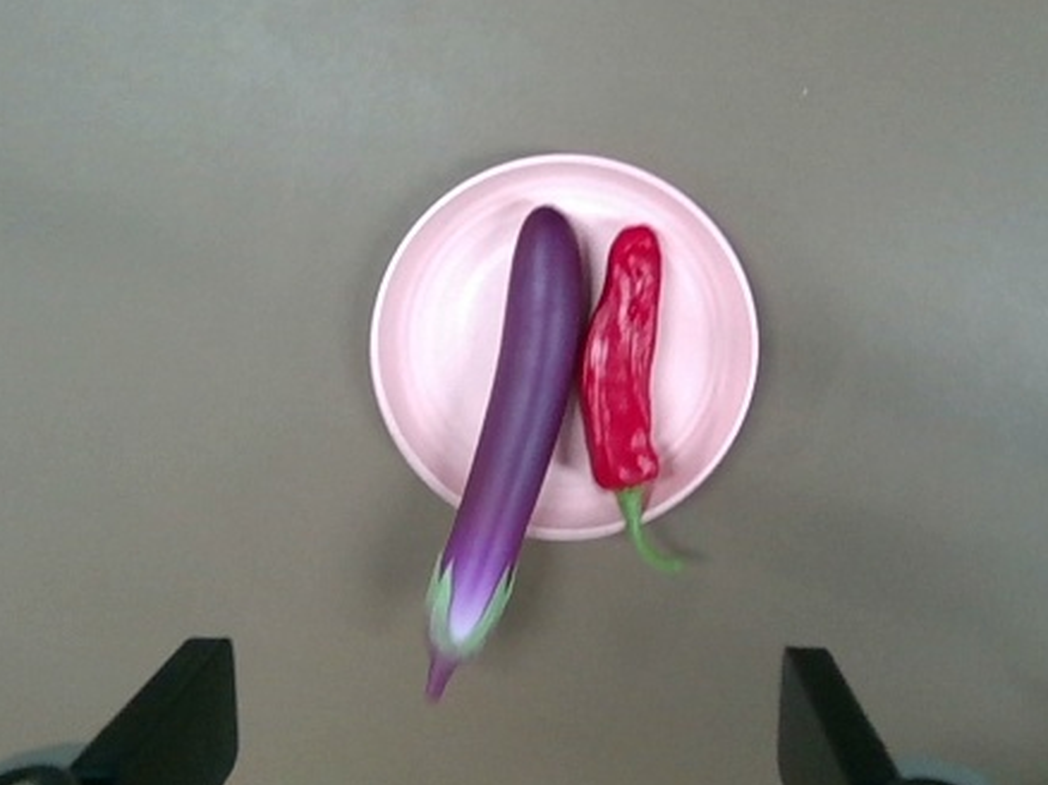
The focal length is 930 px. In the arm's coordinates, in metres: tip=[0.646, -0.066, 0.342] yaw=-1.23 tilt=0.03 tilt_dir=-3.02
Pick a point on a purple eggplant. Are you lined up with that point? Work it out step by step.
Purple eggplant: at (518, 412)
Spot straight below the gripper: (551, 406)
Offset right in the image ≈ -0.016 m
Offset up in the image ≈ -0.003 m
Image right, in the arm's axes = (cos(yaw), sin(yaw)) = (cos(-1.23), sin(-1.23)) = (0.334, -0.942)
Image up, in the arm's axes = (-sin(yaw), cos(yaw)) = (0.942, 0.334)
Move = offset right × image right + offset up × image up = -0.016 × (0.334, -0.942) + (-0.003) × (0.942, 0.334) = (-0.008, 0.014) m
New position = tip + move = (0.646, -0.066) + (-0.008, 0.014) = (0.638, -0.052) m
Length of the move = √((-0.008)² + 0.014²) = 0.016 m
Lined up (within 0.02 m)? 0.016 < 0.02, so yes
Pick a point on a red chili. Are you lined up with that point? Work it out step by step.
Red chili: at (620, 362)
Spot straight below the gripper: (551, 406)
Offset right in the image ≈ 0.035 m
Offset up in the image ≈ 0.019 m
Image right, in the arm's axes = (cos(yaw), sin(yaw)) = (cos(-1.23), sin(-1.23)) = (0.334, -0.942)
Image up, in the arm's axes = (-sin(yaw), cos(yaw)) = (0.942, 0.334)
Move = offset right × image right + offset up × image up = 0.035 × (0.334, -0.942) + 0.019 × (0.942, 0.334) = (0.030, -0.027) m
New position = tip + move = (0.646, -0.066) + (0.030, -0.027) = (0.676, -0.093) m
Length of the move = √(0.030² + (-0.027)²) = 0.040 m
Lined up (within 0.02 m)? 0.040 ≥ 0.02, so no
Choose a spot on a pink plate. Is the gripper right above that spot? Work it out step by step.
Pink plate: at (443, 326)
Spot straight below the gripper: (551, 406)
Offset right in the image ≈ -0.057 m
Offset up in the image ≈ 0.036 m
Image right, in the arm's axes = (cos(yaw), sin(yaw)) = (cos(-1.23), sin(-1.23)) = (0.334, -0.942)
Image up, in the arm's axes = (-sin(yaw), cos(yaw)) = (0.942, 0.334)
Move = offset right × image right + offset up × image up = -0.057 × (0.334, -0.942) + 0.036 × (0.942, 0.334) = (0.015, 0.066) m
New position = tip + move = (0.646, -0.066) + (0.015, 0.066) = (0.661, 0.000) m
Length of the move = √(0.015² + 0.066²) = 0.068 m
Lined up (within 0.02 m)? 0.068 ≥ 0.02, so no
